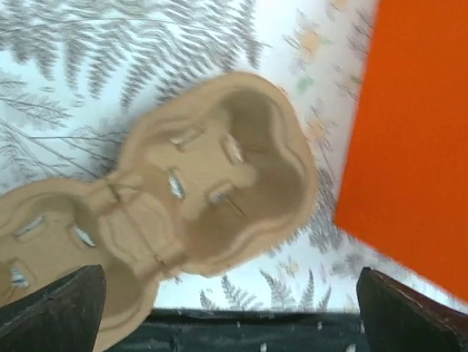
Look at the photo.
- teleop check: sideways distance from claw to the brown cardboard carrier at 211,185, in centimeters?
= left by 1.5
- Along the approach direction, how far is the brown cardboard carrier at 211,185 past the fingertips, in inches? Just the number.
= 4.8
